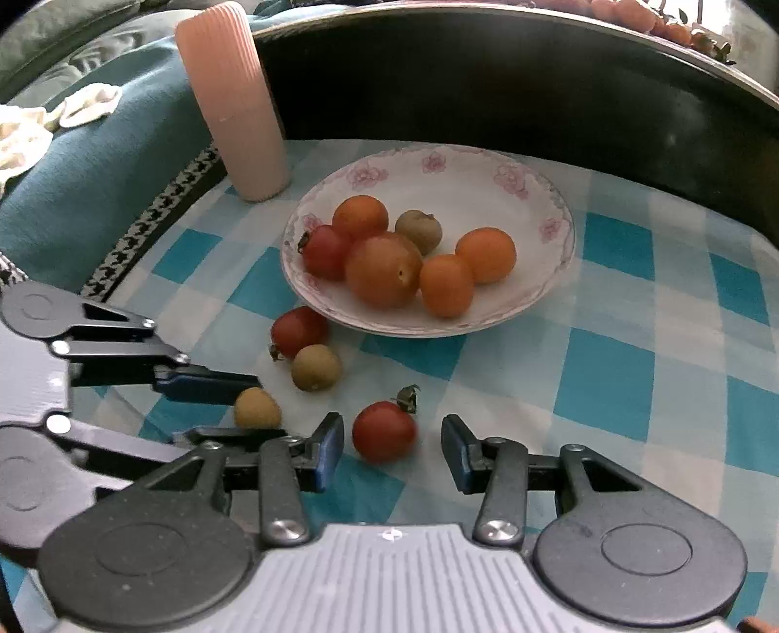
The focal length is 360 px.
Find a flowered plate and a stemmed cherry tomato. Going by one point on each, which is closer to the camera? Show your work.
Flowered plate: at (467, 179), depth ≈ 24.3 cm
Stemmed cherry tomato: at (384, 430), depth ≈ 14.6 cm
Depths: 14.6 < 24.3
Closer to the camera: stemmed cherry tomato
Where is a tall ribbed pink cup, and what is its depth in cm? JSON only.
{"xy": [233, 102], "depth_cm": 20.8}
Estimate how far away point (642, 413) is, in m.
0.15
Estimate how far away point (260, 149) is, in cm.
25.1
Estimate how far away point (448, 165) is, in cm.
24.7
